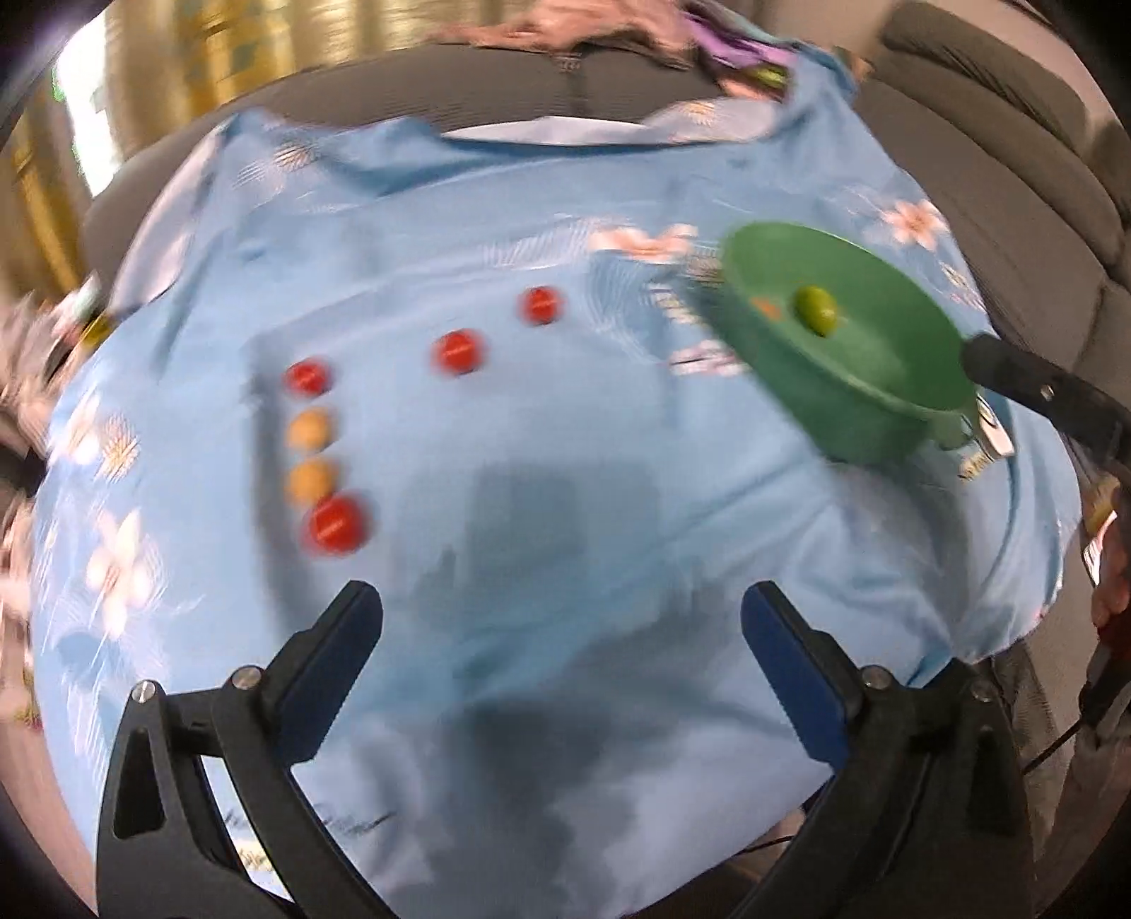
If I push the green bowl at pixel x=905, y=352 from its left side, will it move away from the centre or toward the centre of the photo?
Away from the centre.
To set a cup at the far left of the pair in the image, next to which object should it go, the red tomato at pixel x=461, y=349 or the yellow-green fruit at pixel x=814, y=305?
The red tomato.
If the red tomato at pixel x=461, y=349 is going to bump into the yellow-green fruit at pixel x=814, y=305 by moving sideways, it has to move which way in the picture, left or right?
Right.
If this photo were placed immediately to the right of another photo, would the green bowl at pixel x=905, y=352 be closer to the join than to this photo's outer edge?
No.
